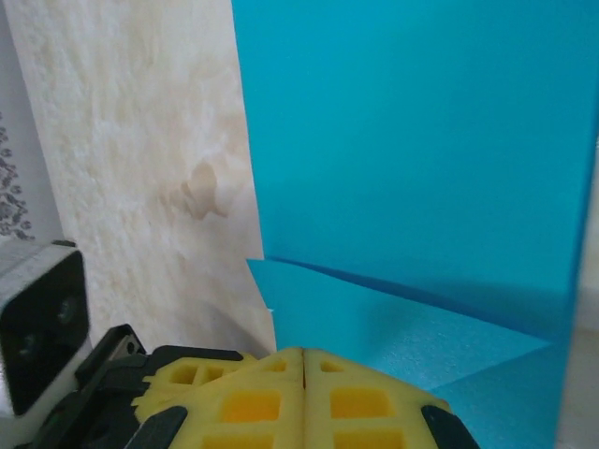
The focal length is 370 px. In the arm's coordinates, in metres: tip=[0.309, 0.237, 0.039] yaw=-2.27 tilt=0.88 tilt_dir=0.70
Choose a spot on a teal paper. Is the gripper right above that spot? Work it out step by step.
Teal paper: pixel (498, 374)
Where the gripper would land: (374, 326)
Error right in the picture ~ 0.036 m
Error up in the picture ~ 0.004 m
Picture right, in the arm's axes = (cos(yaw), sin(yaw)) = (cos(-2.27), sin(-2.27)) = (-0.644, -0.765)
Picture up, in the arm's axes = (-sin(yaw), cos(yaw)) = (0.765, -0.644)
Move = error right * picture right + error up * picture up = 0.036 * (-0.644, -0.765) + 0.004 * (0.765, -0.644) = (-0.020, -0.030) m
Target = tip + move = (0.309, 0.237) + (-0.020, -0.030) = (0.289, 0.207) m
Length of the move = sqrt((-0.020)**2 + (-0.030)**2) = 0.036 m
Lined up (within 0.02 m)? 0.036 >= 0.02, so no
